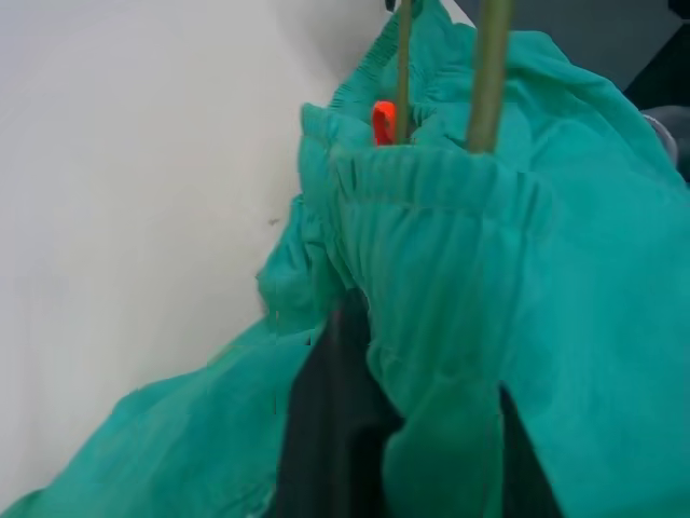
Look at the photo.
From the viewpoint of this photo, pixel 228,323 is 18 centimeters away.
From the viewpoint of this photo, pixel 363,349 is 6 centimeters away.
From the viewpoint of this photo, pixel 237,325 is 19 centimeters away.
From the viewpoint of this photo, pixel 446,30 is 17 centimeters away.
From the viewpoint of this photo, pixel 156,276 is 19 centimeters away.
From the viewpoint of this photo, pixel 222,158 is 23 centimeters away.
